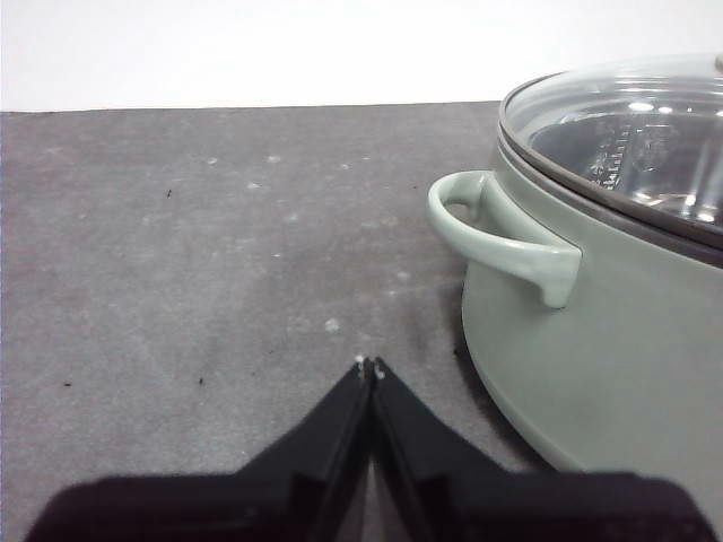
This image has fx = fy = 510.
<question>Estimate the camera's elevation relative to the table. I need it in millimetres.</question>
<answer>~212 millimeters.</answer>
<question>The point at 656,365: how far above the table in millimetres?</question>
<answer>~93 millimeters.</answer>
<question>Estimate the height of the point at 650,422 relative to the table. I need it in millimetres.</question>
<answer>~73 millimeters.</answer>
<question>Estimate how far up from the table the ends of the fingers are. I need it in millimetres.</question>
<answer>~115 millimeters.</answer>
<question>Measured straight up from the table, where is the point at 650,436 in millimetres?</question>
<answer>~67 millimeters.</answer>
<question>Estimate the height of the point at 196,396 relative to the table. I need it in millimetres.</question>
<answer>~0 millimeters.</answer>
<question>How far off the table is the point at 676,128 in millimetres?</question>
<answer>~111 millimeters.</answer>
